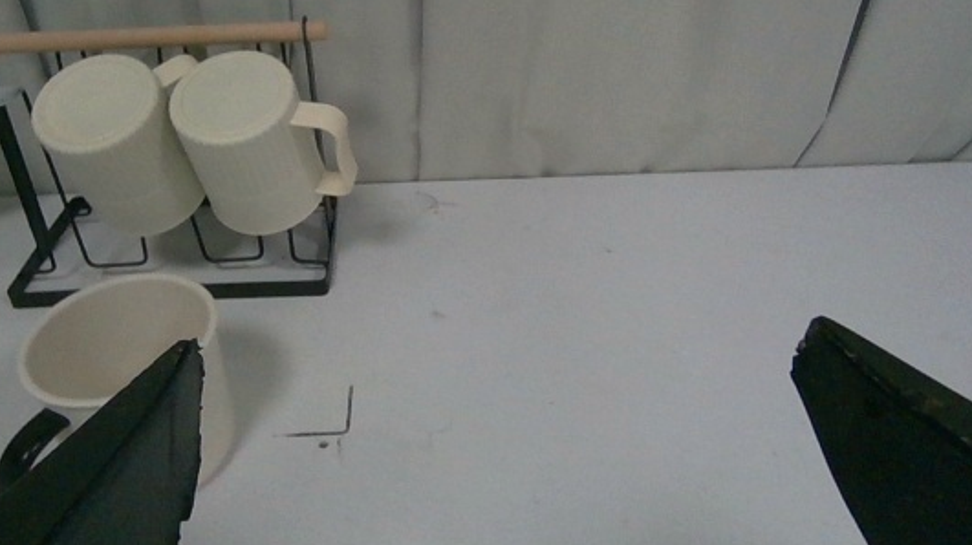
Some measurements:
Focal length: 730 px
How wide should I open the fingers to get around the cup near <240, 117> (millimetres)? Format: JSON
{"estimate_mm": 86}
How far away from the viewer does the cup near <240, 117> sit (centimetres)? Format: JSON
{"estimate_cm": 40.3}
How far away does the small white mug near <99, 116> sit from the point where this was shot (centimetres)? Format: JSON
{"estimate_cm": 40.3}
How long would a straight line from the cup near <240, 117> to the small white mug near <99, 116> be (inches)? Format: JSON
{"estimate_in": 3.1}
